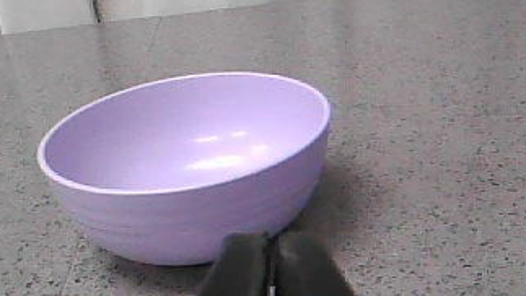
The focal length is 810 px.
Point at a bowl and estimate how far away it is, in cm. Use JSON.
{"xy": [165, 166], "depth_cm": 42.2}
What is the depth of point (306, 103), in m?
0.395
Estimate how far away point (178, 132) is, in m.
0.428
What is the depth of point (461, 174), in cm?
42.2
